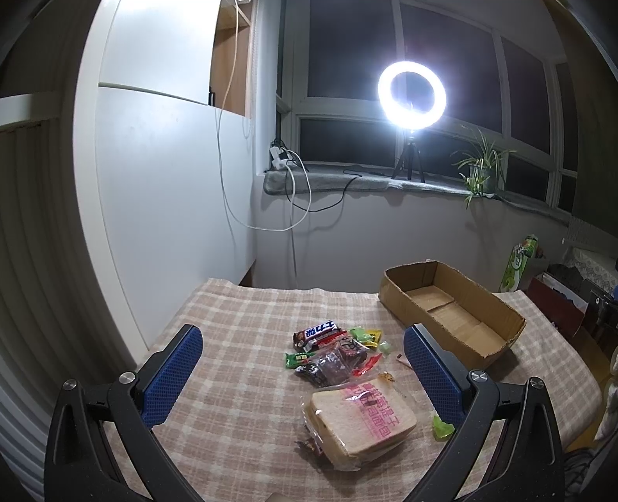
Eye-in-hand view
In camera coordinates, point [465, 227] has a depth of 780 millimeters.
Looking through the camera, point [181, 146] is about 364 millimeters away.
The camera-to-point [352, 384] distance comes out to 221 millimeters.
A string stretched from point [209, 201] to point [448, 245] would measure 826 millimeters.
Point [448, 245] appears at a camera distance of 812 millimeters.
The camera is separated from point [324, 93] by 1288 millimeters.
